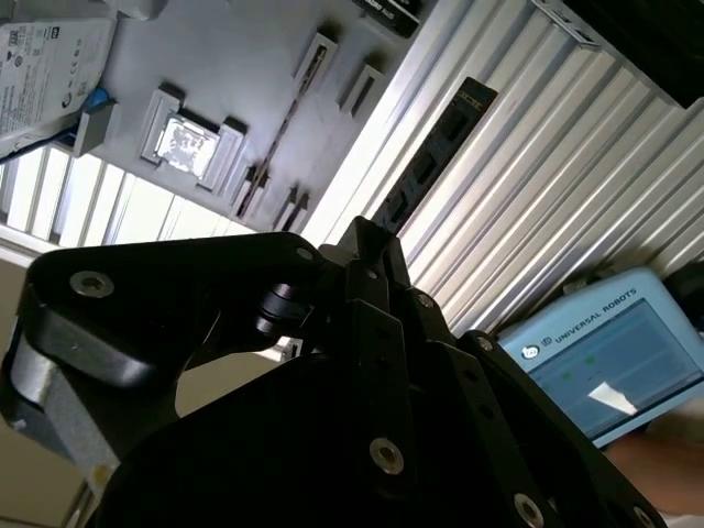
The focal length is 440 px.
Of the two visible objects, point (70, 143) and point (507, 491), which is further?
point (70, 143)

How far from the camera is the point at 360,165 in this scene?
0.34 meters

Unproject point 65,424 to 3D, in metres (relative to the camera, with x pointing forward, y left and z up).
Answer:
(0.069, 0.046, -0.026)

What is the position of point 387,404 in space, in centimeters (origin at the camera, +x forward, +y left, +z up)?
(7.1, -0.6, -2.3)

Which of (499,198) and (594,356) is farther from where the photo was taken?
(594,356)

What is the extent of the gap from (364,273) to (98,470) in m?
0.07

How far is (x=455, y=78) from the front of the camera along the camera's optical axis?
308 millimetres

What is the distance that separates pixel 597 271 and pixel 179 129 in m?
0.37

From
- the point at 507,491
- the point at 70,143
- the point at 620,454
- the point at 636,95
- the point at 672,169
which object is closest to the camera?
the point at 507,491

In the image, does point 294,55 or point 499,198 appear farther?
point 499,198

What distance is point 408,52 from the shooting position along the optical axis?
29.7 centimetres

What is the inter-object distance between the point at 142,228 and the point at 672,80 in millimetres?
359

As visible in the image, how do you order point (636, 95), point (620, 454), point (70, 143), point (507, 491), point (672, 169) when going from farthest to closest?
point (620, 454)
point (672, 169)
point (636, 95)
point (70, 143)
point (507, 491)

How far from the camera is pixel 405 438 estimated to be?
0.219 ft

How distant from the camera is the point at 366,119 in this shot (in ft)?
1.05

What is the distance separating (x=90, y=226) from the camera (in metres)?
0.36

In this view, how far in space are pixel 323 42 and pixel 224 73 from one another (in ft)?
0.24

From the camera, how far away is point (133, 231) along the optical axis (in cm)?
36.1

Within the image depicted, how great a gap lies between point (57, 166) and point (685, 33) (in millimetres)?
387

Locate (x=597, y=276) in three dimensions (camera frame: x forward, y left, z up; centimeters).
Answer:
(38.6, -22.1, -1.2)

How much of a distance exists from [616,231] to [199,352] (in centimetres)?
39.8

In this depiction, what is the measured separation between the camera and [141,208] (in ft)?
1.15

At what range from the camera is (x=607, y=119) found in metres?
0.33
